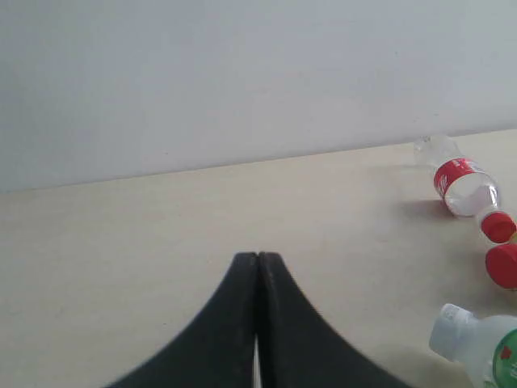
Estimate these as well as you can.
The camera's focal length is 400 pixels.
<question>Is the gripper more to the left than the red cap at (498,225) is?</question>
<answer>Yes</answer>
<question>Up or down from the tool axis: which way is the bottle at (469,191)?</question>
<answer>Down</answer>
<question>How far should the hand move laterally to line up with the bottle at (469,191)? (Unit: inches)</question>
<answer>9.9 inches to the right</answer>
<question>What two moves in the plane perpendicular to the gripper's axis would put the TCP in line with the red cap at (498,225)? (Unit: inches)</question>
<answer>9.4 inches to the right, 4.5 inches down</answer>
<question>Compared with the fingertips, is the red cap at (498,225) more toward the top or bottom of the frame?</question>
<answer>Top</answer>
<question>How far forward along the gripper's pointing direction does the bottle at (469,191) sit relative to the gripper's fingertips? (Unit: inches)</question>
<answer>13.4 inches</answer>
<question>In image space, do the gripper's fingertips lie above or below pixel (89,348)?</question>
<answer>Above</answer>
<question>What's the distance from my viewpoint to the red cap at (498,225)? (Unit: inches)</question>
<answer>15.8 inches</answer>
